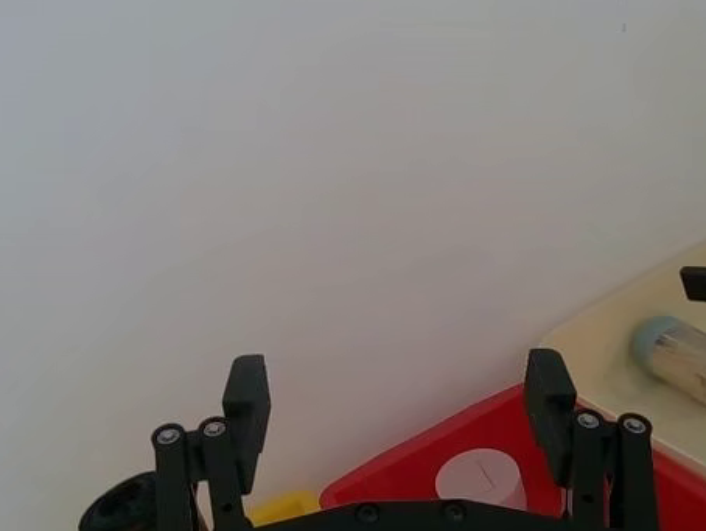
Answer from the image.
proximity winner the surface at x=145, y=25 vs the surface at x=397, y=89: The surface at x=145, y=25
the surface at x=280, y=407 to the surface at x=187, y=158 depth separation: 75 mm
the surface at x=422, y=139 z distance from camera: 385 mm
